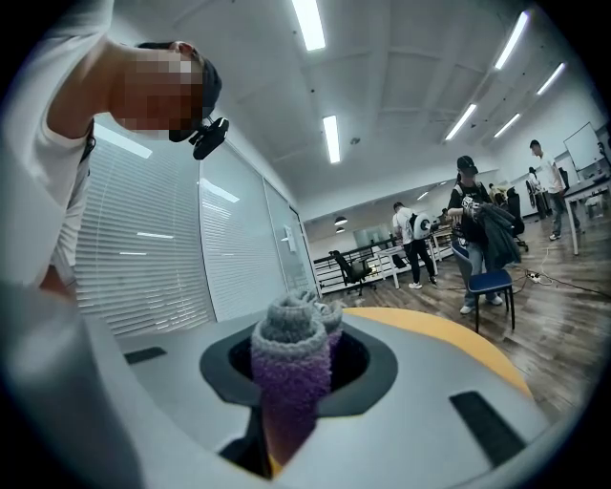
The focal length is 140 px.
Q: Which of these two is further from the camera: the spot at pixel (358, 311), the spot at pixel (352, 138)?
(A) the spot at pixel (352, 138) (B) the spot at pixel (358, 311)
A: A
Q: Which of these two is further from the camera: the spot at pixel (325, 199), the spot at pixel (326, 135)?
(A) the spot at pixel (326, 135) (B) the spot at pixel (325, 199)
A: B
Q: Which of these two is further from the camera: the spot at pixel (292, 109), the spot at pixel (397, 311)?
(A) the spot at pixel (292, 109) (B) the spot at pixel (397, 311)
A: A
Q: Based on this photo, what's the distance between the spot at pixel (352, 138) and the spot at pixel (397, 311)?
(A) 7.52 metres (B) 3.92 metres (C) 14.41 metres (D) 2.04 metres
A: B
